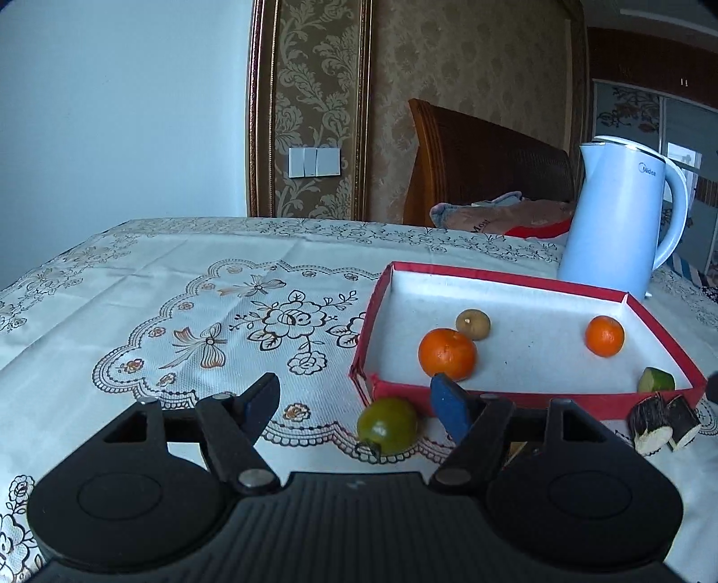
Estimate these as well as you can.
For this image, determine the depth of the small brown fruit at pixel (x=472, y=324). Answer in cm. Reply in plain English.

Looks like 28.4 cm.

What's the green fruit at pixel (x=387, y=425)'s width? Answer in cm. Reply in plain English.

Roughly 3.5 cm.

Please compute the straight-line distance between the small brown fruit at pixel (x=472, y=324) and the green fruit at pixel (x=387, y=425). Answer in cm. Reply in plain English.

The distance is about 14.7 cm.

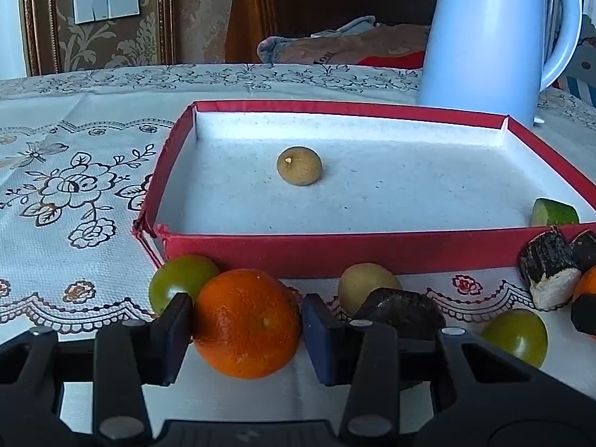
For this image, determine the depth of the longan. Answer in cm. Reply in plain English.

Looks like 29.5 cm.

What's the longan's width? Answer in cm. Reply in plain English.

Roughly 3.3 cm.

Please compute the straight-line distance between the longan at pixel (x=299, y=164) and the orange at pixel (x=249, y=323). Answer in cm. Reply in plain English.

The distance is about 17.2 cm.

